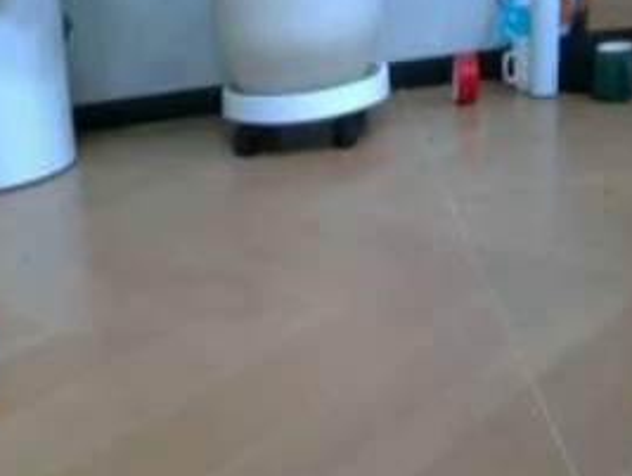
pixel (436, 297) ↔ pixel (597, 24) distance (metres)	1.07
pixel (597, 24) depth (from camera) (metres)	1.90
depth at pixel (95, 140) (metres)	2.13
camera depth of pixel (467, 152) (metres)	1.63
